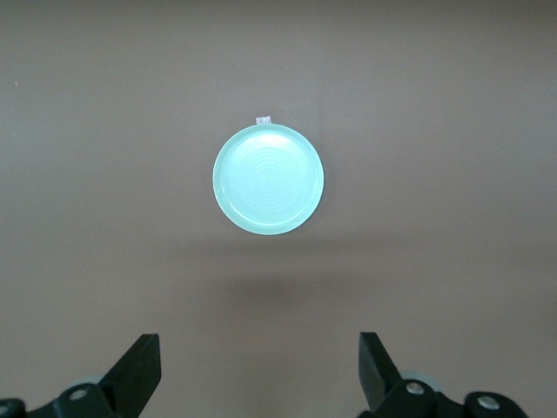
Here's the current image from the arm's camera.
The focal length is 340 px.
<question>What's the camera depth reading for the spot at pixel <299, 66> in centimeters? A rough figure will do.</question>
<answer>Approximately 55 cm.</answer>
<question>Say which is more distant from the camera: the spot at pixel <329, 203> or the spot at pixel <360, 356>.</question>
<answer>The spot at pixel <329, 203>.</answer>
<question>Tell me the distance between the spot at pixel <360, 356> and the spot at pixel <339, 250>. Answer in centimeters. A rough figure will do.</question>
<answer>Approximately 44 cm.</answer>
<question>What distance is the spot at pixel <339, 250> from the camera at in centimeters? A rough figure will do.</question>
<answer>Approximately 59 cm.</answer>
